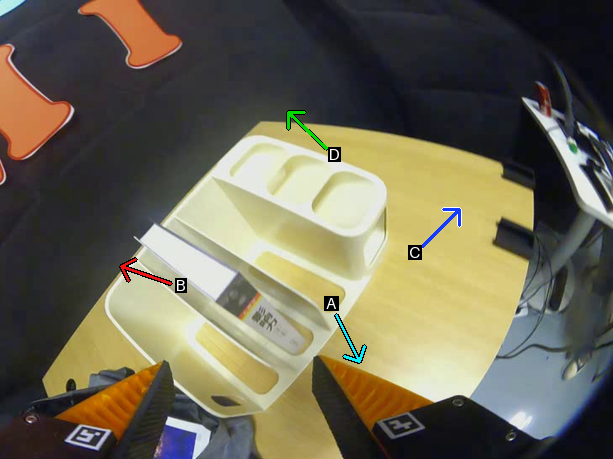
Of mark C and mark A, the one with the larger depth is mark C.
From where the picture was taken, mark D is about 89.7 centimetres away.
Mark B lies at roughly 60.2 centimetres from the camera.
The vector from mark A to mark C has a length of 32.6 centimetres.
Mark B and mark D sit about 79.8 centimetres from each other.
